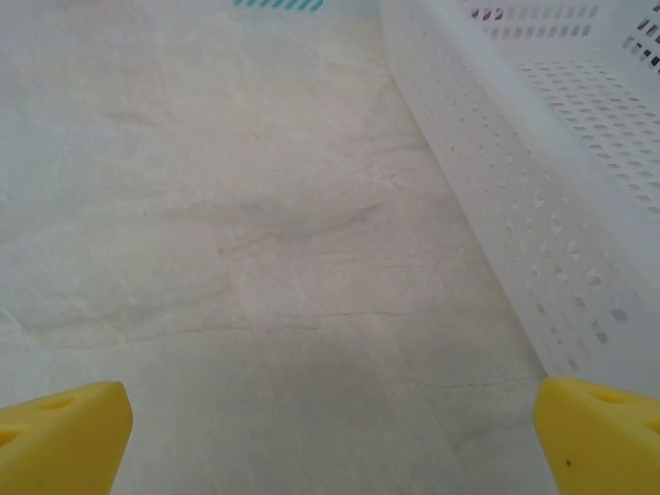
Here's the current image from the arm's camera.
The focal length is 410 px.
The point at (x=142, y=23) is at a depth of 35.1 centimeters.
Comparing how far the point at (x=464, y=27) and the point at (x=285, y=213) are from the camera, the nearer is the point at (x=464, y=27).
As the crow flies, the point at (x=142, y=23) to the point at (x=657, y=263) is 40.2 centimeters.
Going straight from the point at (x=451, y=129) to the point at (x=285, y=213) covers 10.0 centimeters.
Of the pair the point at (x=657, y=263) and the point at (x=213, y=185), the one farther out is the point at (x=213, y=185).
